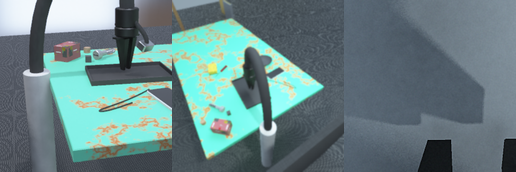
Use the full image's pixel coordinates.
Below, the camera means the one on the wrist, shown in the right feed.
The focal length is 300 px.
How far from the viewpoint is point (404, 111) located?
0.112 m

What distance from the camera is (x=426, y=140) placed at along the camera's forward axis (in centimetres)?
11.8

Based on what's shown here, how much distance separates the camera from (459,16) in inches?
3.72

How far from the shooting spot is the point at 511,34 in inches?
3.81

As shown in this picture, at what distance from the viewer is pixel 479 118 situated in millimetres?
113

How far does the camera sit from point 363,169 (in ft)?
0.415

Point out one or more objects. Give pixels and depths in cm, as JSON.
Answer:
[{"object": "tray", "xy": [447, 76], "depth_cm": 10.5}]
